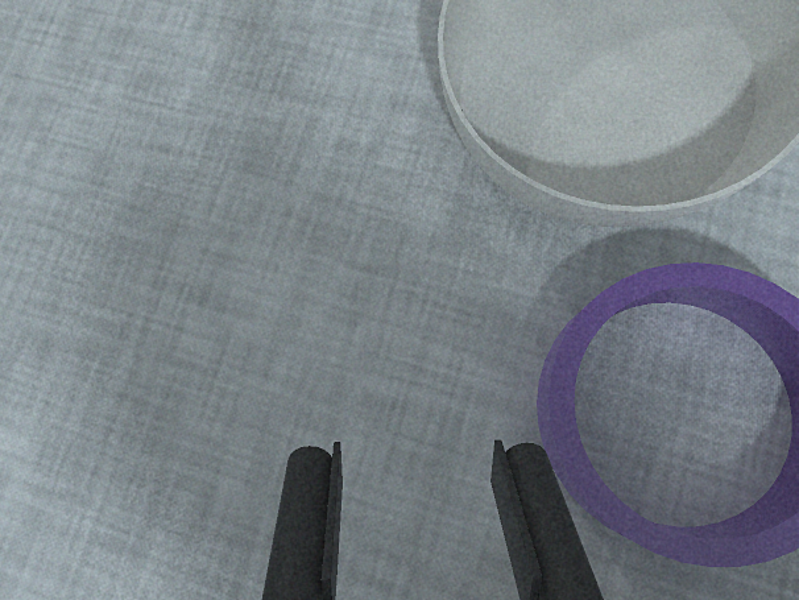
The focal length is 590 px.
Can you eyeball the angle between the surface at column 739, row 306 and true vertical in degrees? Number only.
0
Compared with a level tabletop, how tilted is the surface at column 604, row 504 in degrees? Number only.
0
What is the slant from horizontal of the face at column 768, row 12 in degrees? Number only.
74
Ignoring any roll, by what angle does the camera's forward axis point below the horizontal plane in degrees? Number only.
77
